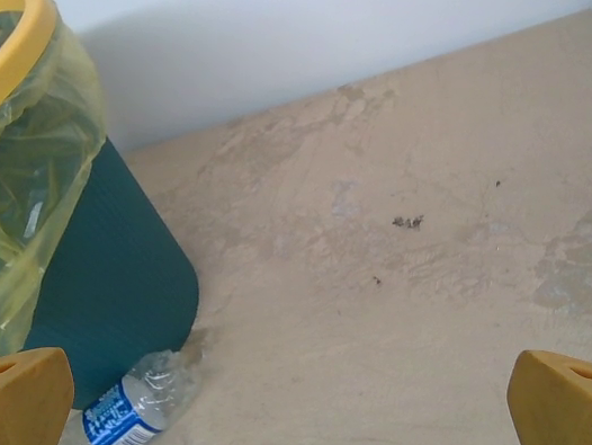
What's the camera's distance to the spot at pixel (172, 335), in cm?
approx. 42.1 cm
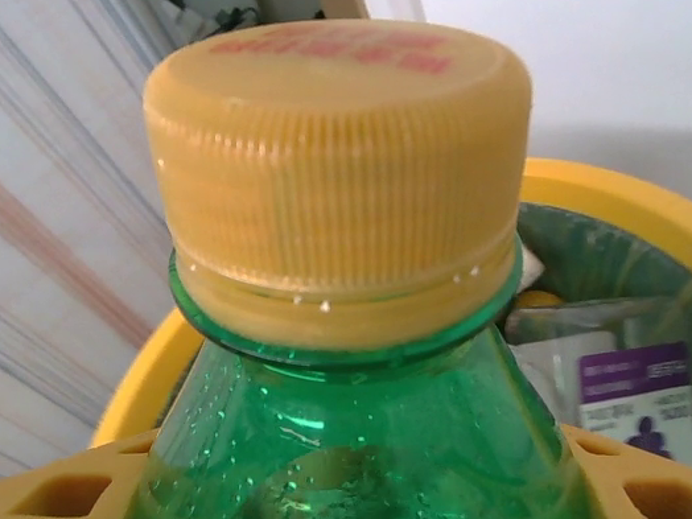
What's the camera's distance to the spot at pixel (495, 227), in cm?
approx. 6.2 cm
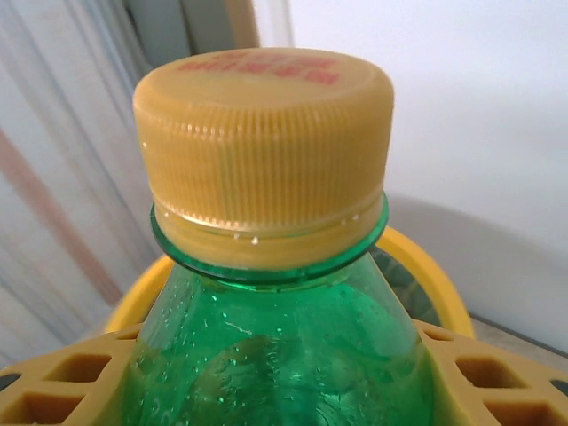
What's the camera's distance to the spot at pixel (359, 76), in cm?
approx. 6.1 cm
